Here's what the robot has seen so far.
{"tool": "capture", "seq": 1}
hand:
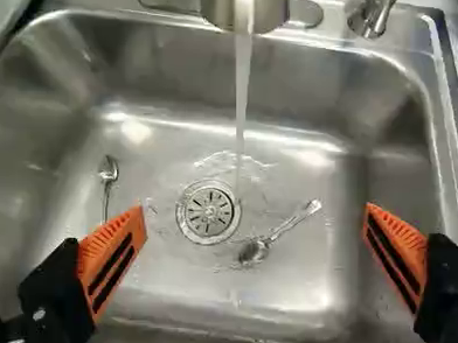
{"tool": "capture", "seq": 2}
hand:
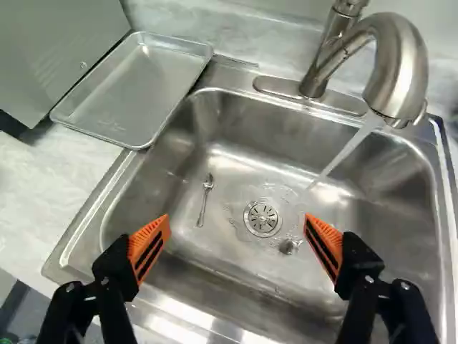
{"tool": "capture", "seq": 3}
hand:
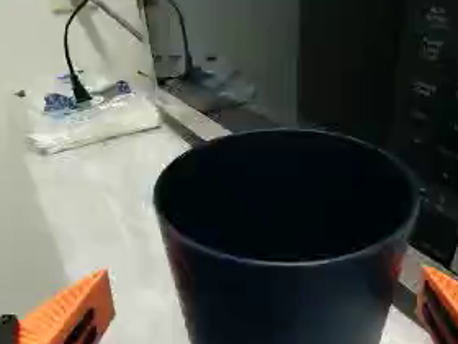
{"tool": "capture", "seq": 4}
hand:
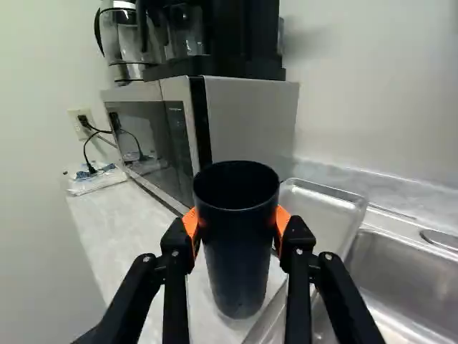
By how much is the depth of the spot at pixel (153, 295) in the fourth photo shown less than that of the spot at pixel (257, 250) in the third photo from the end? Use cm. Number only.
34.3
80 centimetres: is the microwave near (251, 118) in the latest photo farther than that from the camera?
no
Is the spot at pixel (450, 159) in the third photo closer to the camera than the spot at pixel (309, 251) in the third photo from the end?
yes
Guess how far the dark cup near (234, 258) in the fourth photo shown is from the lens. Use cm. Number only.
13.6
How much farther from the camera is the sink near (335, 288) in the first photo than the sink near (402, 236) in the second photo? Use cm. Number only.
11.2
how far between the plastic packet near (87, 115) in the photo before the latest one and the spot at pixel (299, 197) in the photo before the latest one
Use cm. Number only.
45.8
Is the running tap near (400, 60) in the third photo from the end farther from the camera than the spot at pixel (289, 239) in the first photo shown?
no
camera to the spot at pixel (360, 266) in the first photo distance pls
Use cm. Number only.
42.4
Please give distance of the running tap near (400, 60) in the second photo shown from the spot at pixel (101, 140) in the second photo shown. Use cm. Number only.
44.8
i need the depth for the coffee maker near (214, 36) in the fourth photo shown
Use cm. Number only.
36.4
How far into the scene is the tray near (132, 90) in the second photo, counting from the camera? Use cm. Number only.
37.8
